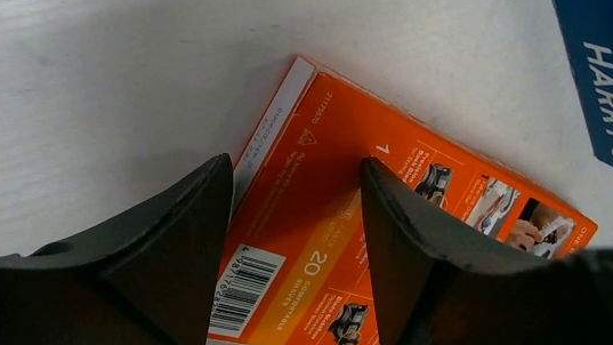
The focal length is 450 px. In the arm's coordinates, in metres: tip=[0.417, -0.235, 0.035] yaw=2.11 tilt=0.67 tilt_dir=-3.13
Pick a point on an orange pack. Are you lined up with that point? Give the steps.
Orange pack: at (293, 289)
Spot straight below the gripper: (297, 164)
Error right in the picture ≈ -0.003 m
Error up in the picture ≈ -0.045 m
Picture right, in the arm's axes = (cos(yaw), sin(yaw)) = (cos(2.11), sin(2.11)) = (-0.513, 0.858)
Picture up, in the arm's axes = (-sin(yaw), cos(yaw)) = (-0.858, -0.513)
Move = error right × picture right + error up × picture up = -0.003 × (-0.513, 0.858) + (-0.045) × (-0.858, -0.513) = (0.040, 0.021) m
Target = tip + move = (0.417, -0.235) + (0.040, 0.021) = (0.457, -0.214) m
Distance to move = √(0.040² + 0.021²) = 0.045 m
Lined up (within 0.02 m)? 0.045 ≥ 0.02, so no
